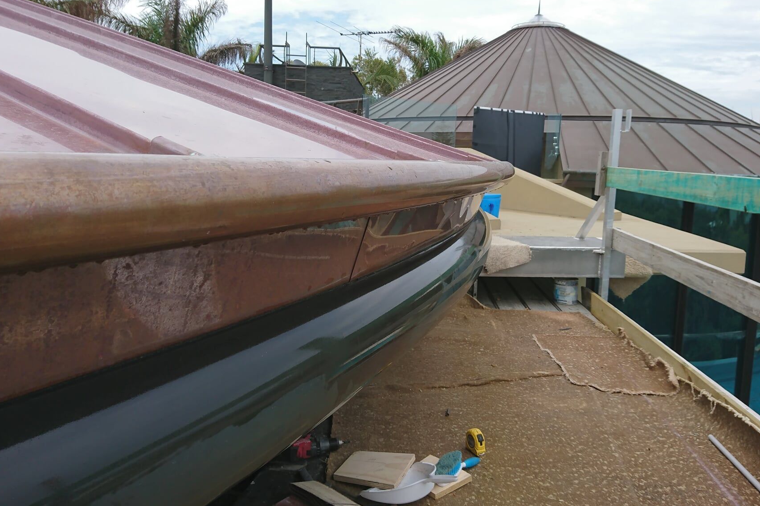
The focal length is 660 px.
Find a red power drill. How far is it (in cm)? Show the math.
Pixel: (315, 446)
Opposite edges: (291, 449), (349, 441)
Size in the image = sqrt((349 - 291)^2 + (449 - 441)^2) = 59 px
True size ≈ 20.7 cm
Depth = focal length * true size / size in the image = 660 * 20.7 / 59 = 231.6 cm
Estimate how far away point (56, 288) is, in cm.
136.0
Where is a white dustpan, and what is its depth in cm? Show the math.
Pixel: (410, 485)
Opposite edges: (369, 499), (458, 476)
Size in the image = sqrt((458 - 369)^2 + (499 - 476)^2) = 92 px
True size ≈ 30.3 cm
Depth = focal length * true size / size in the image = 660 * 30.3 / 92 = 217.4 cm
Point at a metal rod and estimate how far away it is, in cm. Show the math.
Pixel: (609, 202)
Opposite edges: (602, 298), (616, 108)
Size in the image = sqrt((616 - 602)^2 + (298 - 108)^2) = 191 px
True size ≈ 107.2 cm
Depth = focal length * true size / size in the image = 660 * 107.2 / 191 = 370.4 cm
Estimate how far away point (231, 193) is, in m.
1.407
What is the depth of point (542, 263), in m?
3.752
